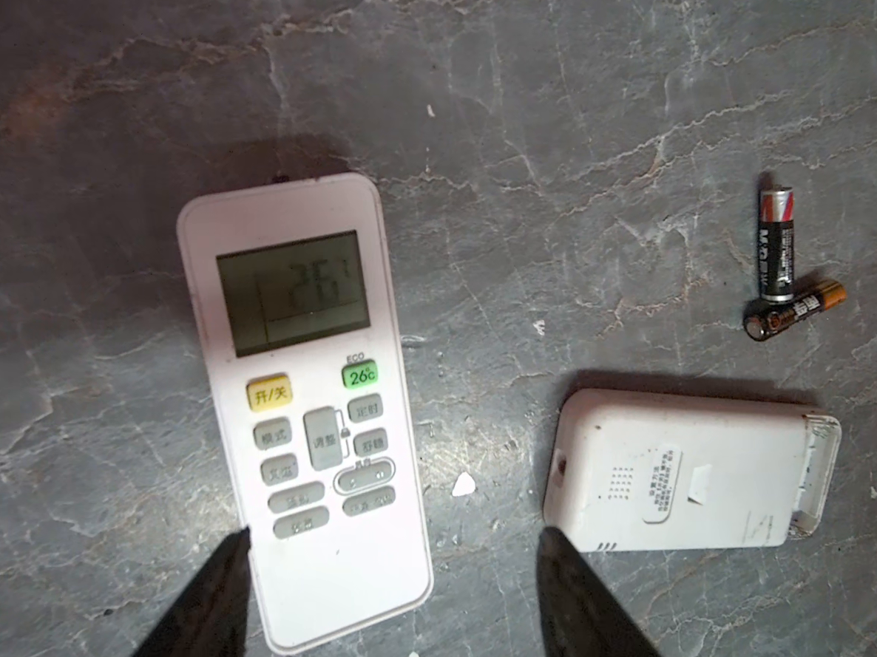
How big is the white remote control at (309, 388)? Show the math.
True span ~ 13.1 cm
Edges: (272, 184), (353, 630)
Span in pixels = sqrt((353 - 272)**2 + (630 - 184)**2) = 453 px
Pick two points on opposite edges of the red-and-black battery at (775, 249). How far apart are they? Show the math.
True span ~ 4.2 cm
Edges: (774, 188), (776, 301)
Span in pixels = sqrt((776 - 774)**2 + (301 - 188)**2) = 113 px
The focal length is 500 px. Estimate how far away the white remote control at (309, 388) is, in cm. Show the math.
Distance from the camera = focal length * true span / span in pixels = 500 * 13.1 / 453 = 14.5 cm
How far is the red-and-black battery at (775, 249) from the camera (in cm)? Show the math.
Distance from the camera = focal length * true span / span in pixels = 500 * 4.2 / 113 = 18.6 cm
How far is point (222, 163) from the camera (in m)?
0.143
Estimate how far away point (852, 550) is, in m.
0.243
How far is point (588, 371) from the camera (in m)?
0.188
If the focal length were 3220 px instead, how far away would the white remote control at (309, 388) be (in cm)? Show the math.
Distance from the camera = focal length * true span / span in pixels = 3220 * 13.1 / 453 = 93.1 cm
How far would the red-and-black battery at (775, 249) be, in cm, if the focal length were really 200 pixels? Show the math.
Distance from the camera = focal length * true span / span in pixels = 200 * 4.2 / 113 = 7.4 cm
